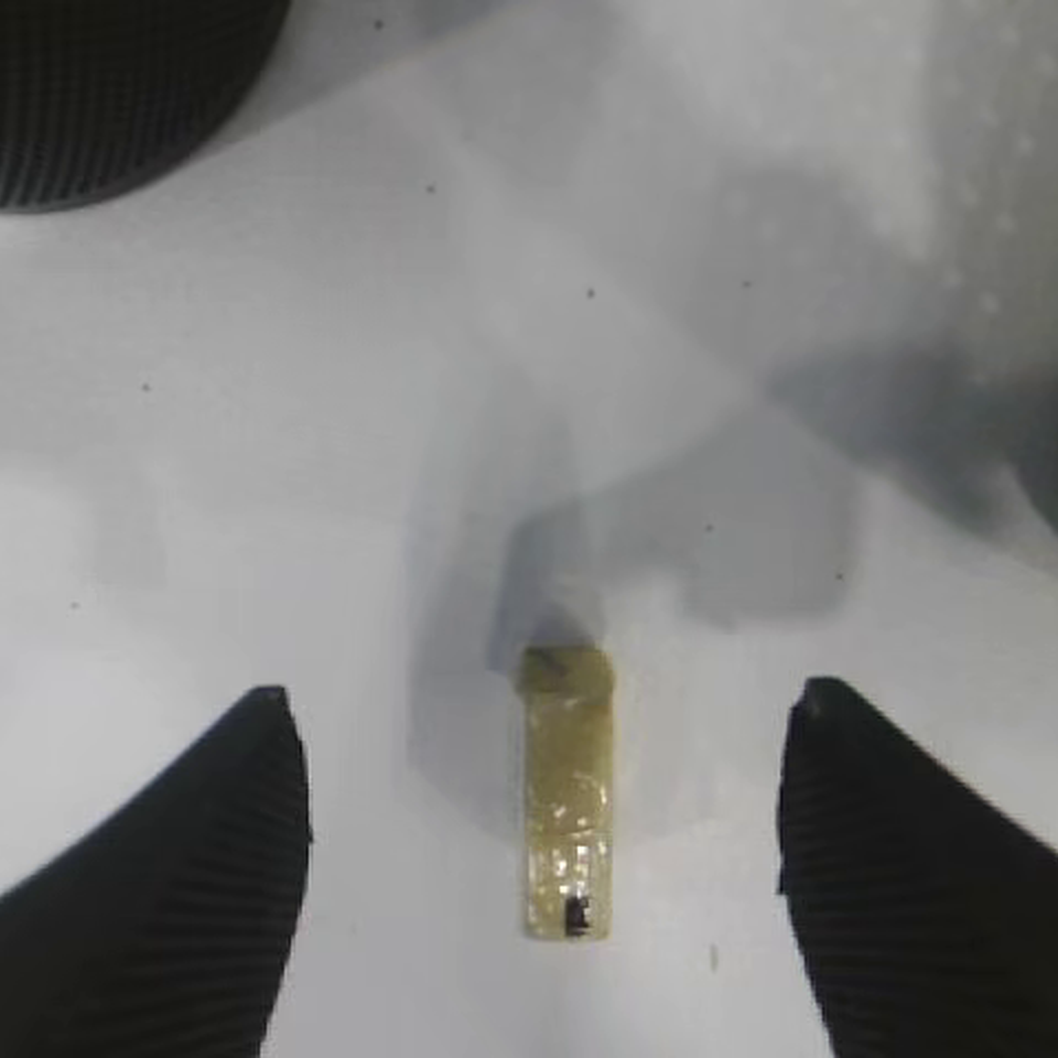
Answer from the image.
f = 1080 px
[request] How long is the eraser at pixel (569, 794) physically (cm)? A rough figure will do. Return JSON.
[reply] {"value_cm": 4}
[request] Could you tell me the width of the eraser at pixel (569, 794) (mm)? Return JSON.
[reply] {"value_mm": 11}
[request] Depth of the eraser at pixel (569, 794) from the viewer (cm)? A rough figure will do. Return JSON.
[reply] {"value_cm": 14}
